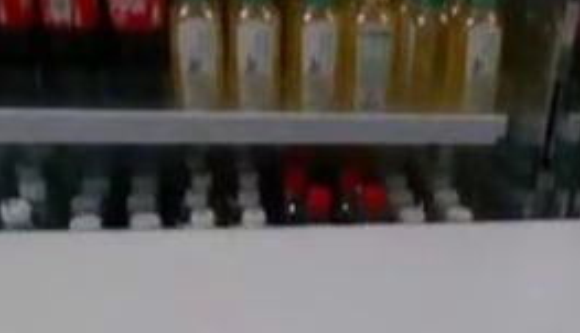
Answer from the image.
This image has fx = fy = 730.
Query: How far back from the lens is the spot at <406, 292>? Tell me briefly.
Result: Maybe 40.1 cm.
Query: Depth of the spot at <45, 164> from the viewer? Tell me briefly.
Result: Roughly 109.5 cm from the viewpoint.
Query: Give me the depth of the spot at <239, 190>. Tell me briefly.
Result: 106.5 cm.
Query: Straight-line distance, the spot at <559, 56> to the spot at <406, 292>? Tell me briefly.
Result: Roughly 56.4 cm.
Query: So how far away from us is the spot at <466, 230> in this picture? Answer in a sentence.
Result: I'd estimate 47.4 cm.
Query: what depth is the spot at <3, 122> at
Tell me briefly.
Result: Around 88.7 cm.
